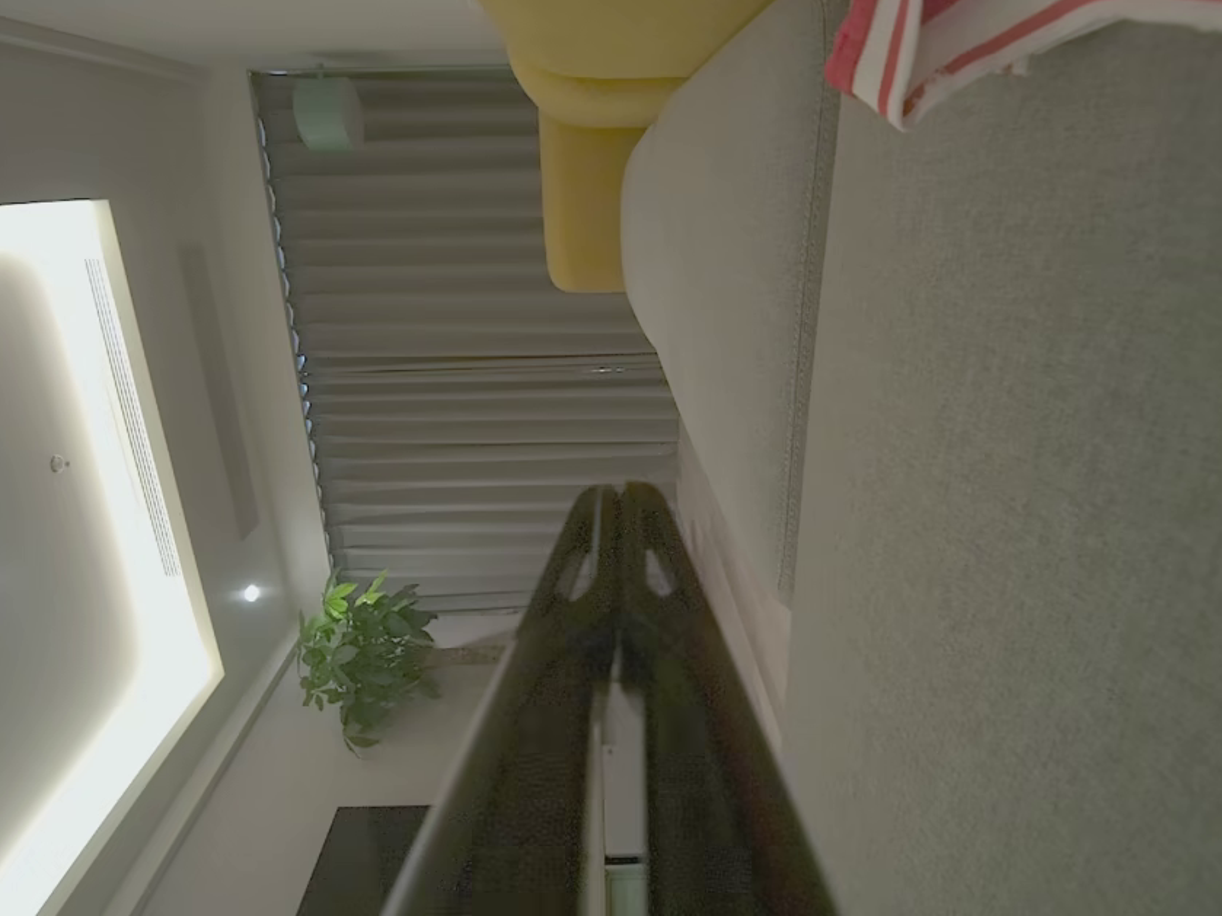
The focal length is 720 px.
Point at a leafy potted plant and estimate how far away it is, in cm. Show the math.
Position in the image: (361, 648)
Edge pixels: (306, 702), (422, 610)
Size in the image = √((422 − 306)² + (702 − 610)²) = 148 px
Actual size ≈ 71.1 cm
Distance from the camera = focal length × actual size / size in the image = 720 × 71.1 / 148 = 345.9 cm
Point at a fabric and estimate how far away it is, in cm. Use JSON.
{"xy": [1165, 688], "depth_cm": 14.9}
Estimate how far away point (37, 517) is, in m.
2.609
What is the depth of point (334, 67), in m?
3.250
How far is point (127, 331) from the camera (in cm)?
287.8
